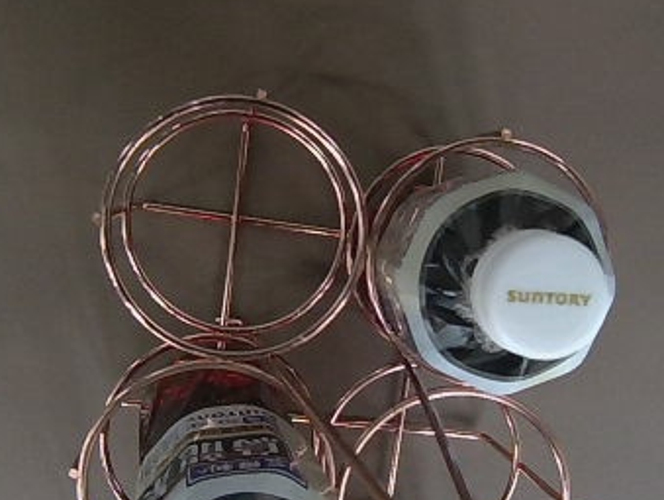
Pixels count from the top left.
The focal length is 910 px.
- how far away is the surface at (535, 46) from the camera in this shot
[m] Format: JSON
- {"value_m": 0.422}
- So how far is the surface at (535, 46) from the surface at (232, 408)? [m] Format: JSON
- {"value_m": 0.223}
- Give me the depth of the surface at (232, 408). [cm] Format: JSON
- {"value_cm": 31.1}
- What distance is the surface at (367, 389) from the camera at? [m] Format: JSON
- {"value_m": 0.427}
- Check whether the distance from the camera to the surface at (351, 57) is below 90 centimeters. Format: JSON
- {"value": true}
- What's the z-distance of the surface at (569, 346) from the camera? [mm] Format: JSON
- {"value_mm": 220}
